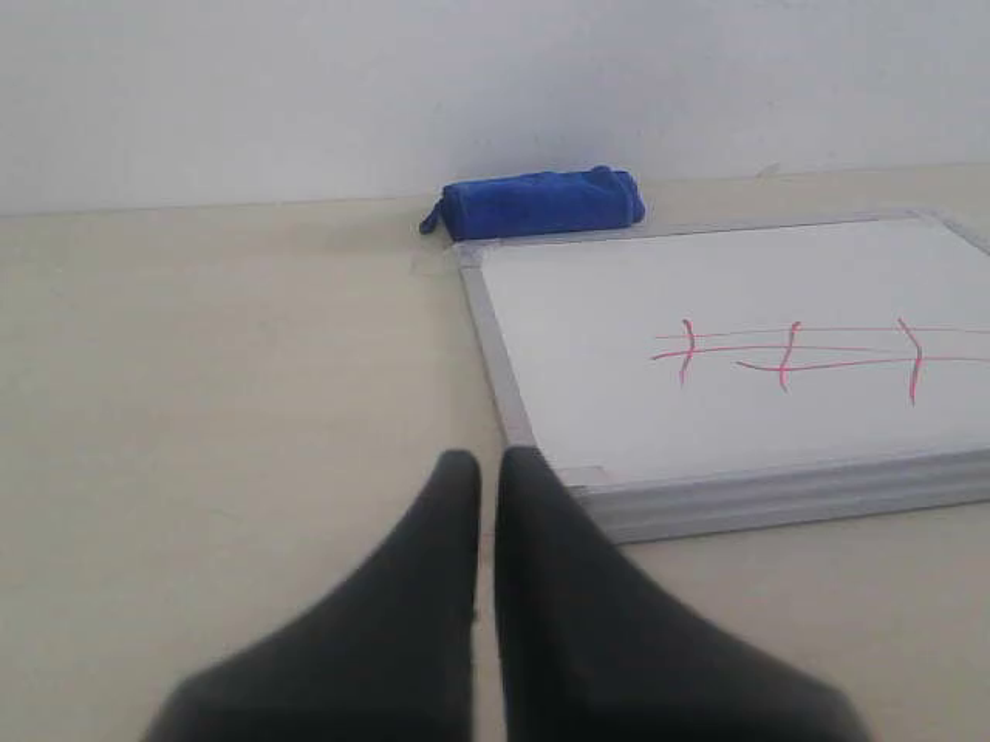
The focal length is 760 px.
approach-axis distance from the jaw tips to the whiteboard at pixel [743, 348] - 34 centimetres
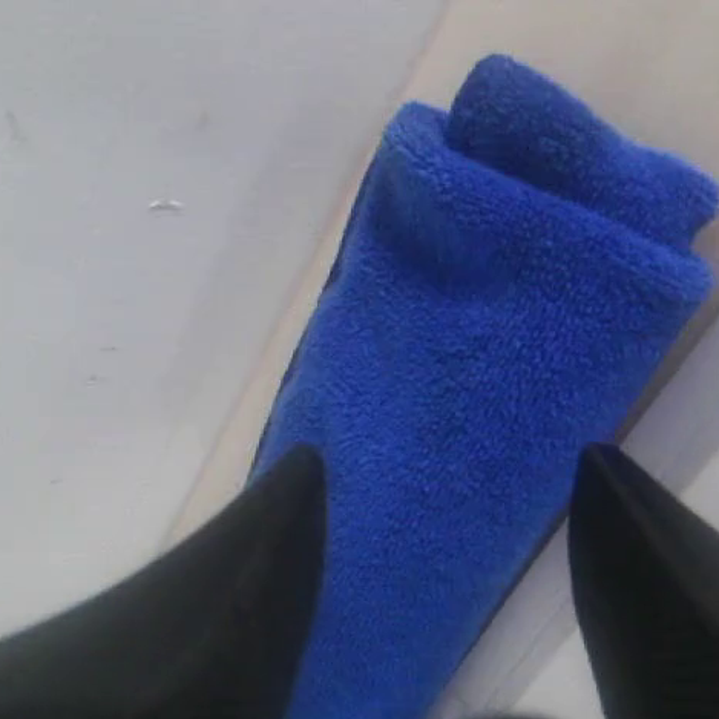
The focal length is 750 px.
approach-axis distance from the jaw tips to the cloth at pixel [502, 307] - 3 centimetres
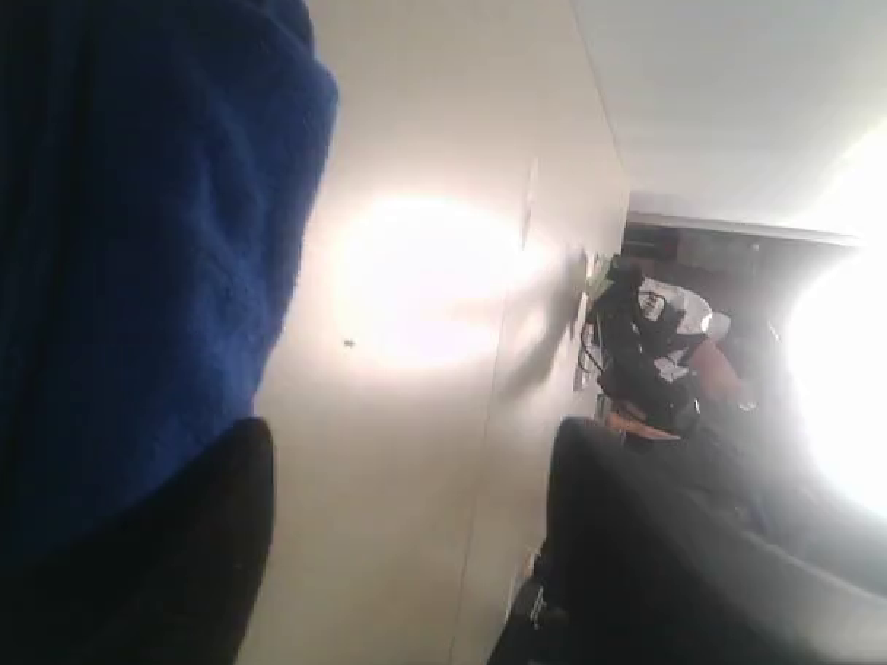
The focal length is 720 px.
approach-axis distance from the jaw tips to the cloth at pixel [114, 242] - 4 centimetres
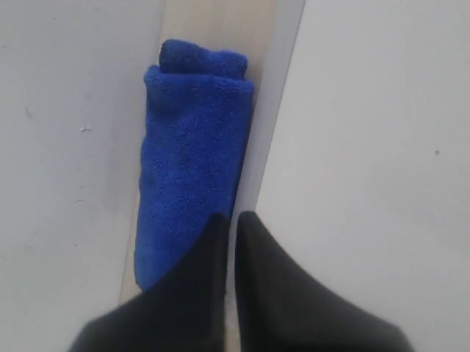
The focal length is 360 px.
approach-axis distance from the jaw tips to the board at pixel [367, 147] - 6 centimetres
